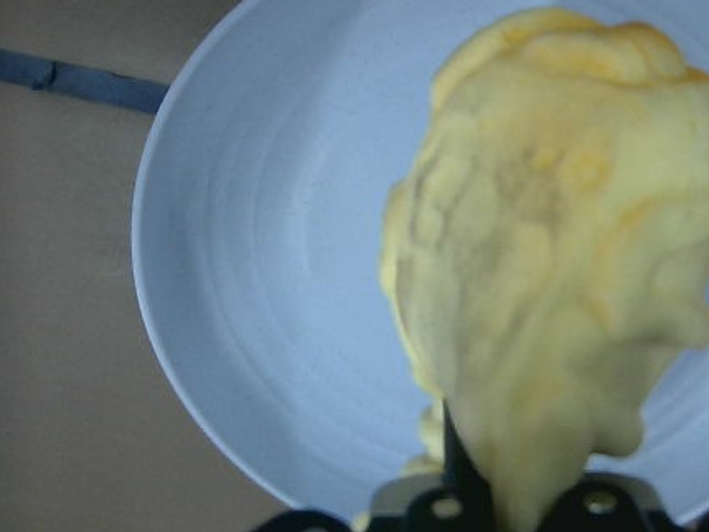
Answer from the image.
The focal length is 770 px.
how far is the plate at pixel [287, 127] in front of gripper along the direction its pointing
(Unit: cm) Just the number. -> 7.3
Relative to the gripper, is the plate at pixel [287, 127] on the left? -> yes
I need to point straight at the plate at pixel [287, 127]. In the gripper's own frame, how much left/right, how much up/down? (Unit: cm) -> left: 5.8; up: 6.1
